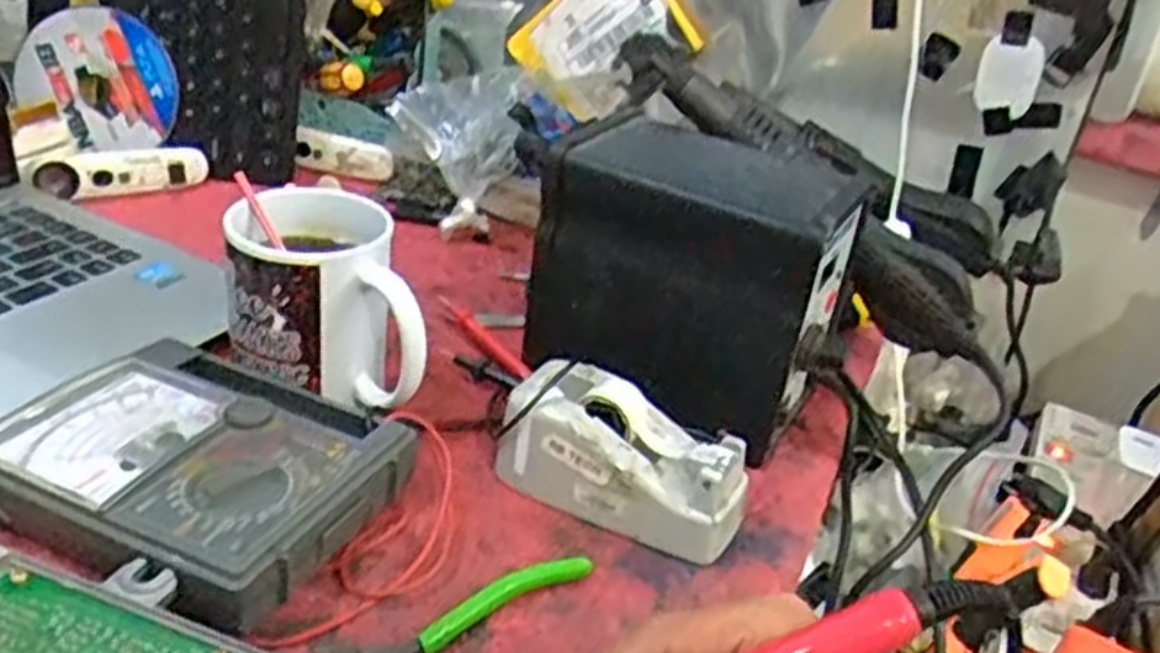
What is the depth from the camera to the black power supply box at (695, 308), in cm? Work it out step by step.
Edge pixels: (534, 234), (838, 320)
True size across the view ≈ 17.7 cm
Size in pixels = sqrt((838 - 534)^2 + (320 - 234)^2) = 316 px
Focal length ≈ 1030 px
Depth = focal length * true size / size in pixels = 1030 * 17.7 / 316 = 57.7 cm
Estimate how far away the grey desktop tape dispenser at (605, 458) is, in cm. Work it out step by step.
Edge pixels: (504, 406), (745, 513)
True size across the view ≈ 12.7 cm
Size in pixels = sqrt((745 - 504)^2 + (513 - 406)^2) = 264 px
Depth = focal length * true size / size in pixels = 1030 * 12.7 / 264 = 49.5 cm
